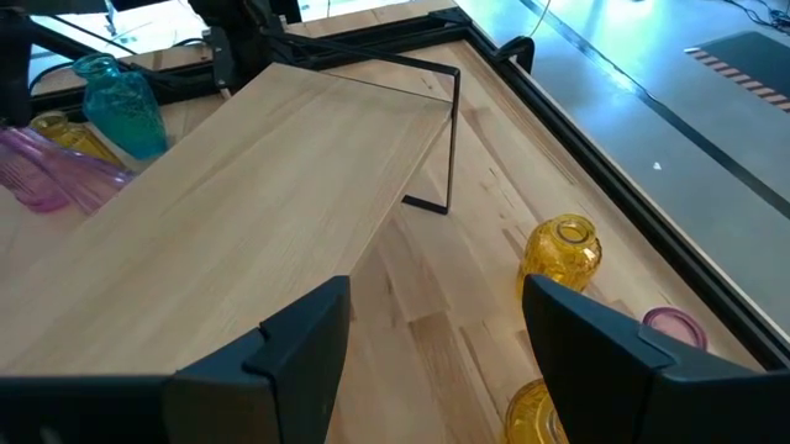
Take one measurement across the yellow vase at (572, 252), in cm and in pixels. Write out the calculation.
Actual size ≈ 6.5 cm
Edge pixels: (522, 259), (601, 249)
Size in the image = √((601 - 522)² + (259 - 249)²) = 80 px
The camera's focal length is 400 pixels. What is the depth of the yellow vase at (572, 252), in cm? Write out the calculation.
Depth = focal length × actual size / size in the image = 400 × 6.5 / 80 = 32.5 cm
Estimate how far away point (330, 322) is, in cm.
8.2
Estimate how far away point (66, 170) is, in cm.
41.6
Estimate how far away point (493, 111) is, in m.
0.58
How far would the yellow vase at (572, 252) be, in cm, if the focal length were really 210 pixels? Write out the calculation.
Depth = focal length × actual size / size in the image = 210 × 6.5 / 80 = 17.1 cm
